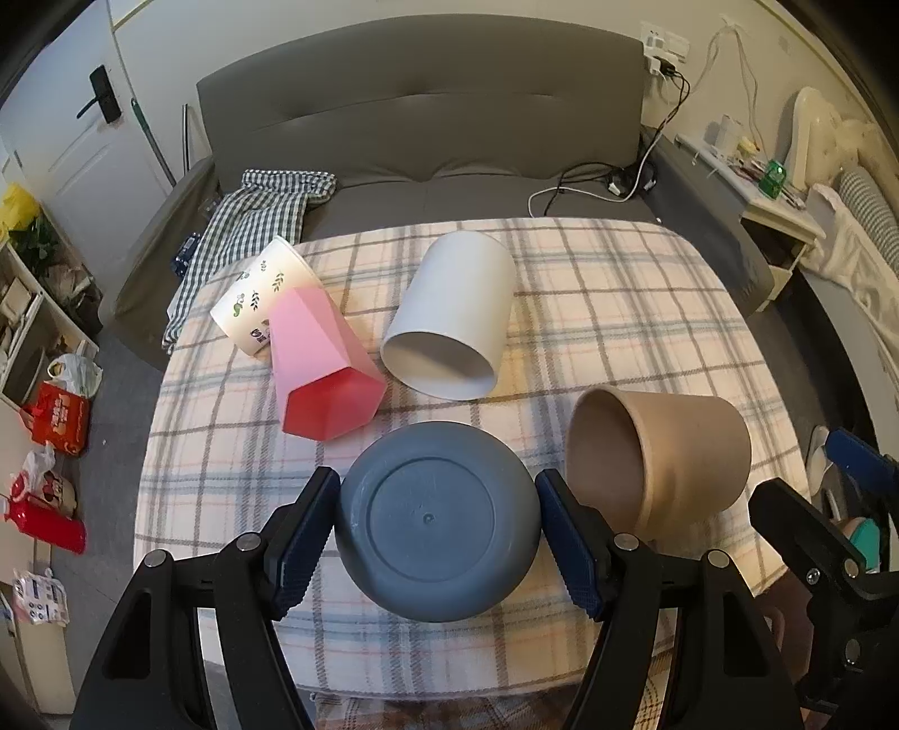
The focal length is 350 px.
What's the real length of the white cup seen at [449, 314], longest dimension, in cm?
11.4
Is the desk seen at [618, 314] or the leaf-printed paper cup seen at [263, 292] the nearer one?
leaf-printed paper cup
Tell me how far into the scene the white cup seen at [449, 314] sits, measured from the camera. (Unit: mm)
178
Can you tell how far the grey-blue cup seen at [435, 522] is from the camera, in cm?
9.3
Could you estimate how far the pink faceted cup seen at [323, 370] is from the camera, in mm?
174
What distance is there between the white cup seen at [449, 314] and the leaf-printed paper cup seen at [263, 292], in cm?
14.2
